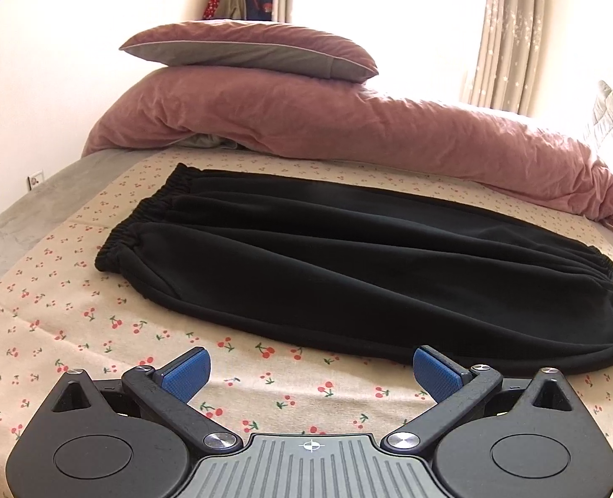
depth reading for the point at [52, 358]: 21cm.
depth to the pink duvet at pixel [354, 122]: 60cm.
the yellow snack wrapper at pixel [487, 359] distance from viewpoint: Yellow snack wrapper not found.
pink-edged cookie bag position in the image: Not found.
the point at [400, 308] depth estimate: 27cm.
